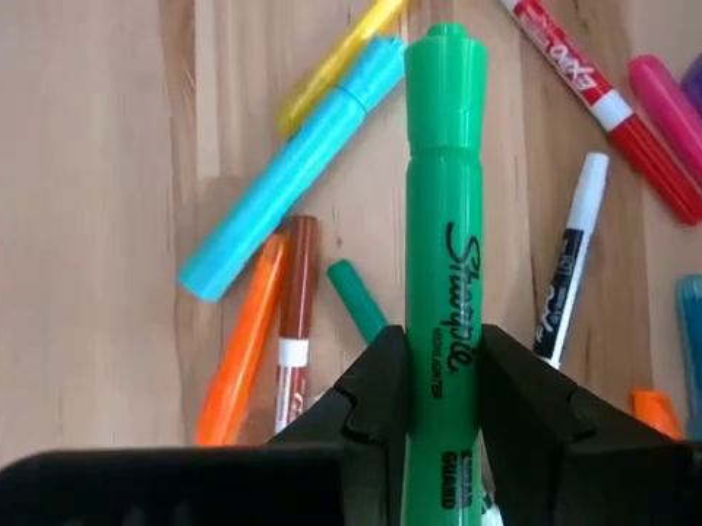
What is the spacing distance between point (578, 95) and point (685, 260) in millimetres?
75

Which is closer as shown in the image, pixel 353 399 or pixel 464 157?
pixel 353 399

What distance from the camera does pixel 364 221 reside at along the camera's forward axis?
0.608 feet

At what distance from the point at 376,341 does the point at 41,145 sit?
0.185 m

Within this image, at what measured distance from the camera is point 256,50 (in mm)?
195

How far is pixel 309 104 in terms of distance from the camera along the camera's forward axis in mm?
184

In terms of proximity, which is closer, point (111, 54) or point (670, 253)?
point (670, 253)

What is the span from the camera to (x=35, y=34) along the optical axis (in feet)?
0.689

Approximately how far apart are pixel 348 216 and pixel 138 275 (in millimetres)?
88

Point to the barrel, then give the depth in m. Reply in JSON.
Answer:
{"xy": [443, 383], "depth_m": 0.089}

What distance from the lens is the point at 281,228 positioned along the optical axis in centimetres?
18.9

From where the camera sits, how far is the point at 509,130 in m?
0.178

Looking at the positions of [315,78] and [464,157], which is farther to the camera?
[315,78]

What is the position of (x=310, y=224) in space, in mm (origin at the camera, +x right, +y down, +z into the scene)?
(-15, -15, 183)

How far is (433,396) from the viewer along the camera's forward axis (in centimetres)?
8.9

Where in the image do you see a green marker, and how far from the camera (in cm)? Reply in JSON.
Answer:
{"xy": [443, 219], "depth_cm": 9.2}

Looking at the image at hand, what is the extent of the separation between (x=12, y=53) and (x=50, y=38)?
0.017m

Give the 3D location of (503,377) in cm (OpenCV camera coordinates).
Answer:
(2.5, 1.9, 7.6)

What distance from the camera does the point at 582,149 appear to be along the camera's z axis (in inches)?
6.82
